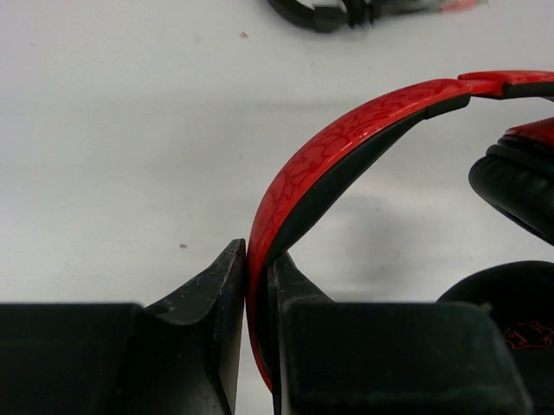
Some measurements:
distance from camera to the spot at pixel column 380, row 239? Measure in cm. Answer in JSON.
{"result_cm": 31.3}
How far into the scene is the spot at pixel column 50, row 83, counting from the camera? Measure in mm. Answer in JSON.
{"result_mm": 341}
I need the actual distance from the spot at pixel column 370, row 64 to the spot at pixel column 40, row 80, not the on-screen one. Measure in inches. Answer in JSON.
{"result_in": 13.0}
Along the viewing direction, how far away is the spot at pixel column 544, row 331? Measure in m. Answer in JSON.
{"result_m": 0.150}
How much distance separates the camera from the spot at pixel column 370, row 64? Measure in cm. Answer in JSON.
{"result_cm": 32.5}
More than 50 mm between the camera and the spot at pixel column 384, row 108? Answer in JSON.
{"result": true}
